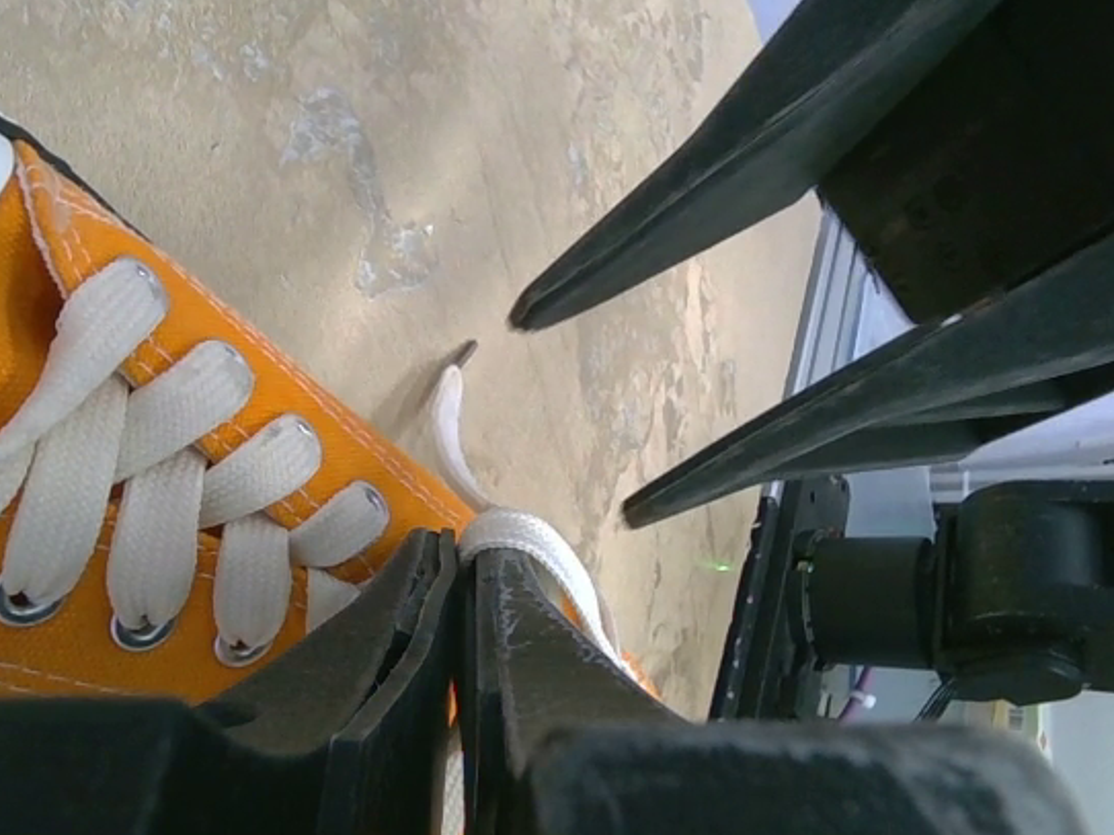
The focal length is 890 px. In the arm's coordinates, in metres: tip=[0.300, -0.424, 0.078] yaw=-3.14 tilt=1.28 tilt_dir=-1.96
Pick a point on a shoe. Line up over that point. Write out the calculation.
Shoe: pixel (7, 483)
Going straight down, the gripper lands at: (229, 563)
Gap right in the image: about -0.067 m
Gap up in the image: about 0.003 m
Image right, in the arm's axes = (cos(yaw), sin(yaw)) = (cos(-3.14), sin(-3.14)) = (-1.000, -0.002)
Image up, in the arm's axes = (-sin(yaw), cos(yaw)) = (0.002, -1.000)
Move = gap right * image right + gap up * image up = -0.067 * (-1.000, -0.002) + 0.003 * (0.002, -1.000) = (0.067, -0.003) m
Goal = tip + move = (0.300, -0.424) + (0.067, -0.003) = (0.367, -0.427) m
Distance to move = sqrt(0.067^2 + (-0.003)^2) = 0.067 m
Lined up already (within 0.02 m)? 0.067 >= 0.02, so no
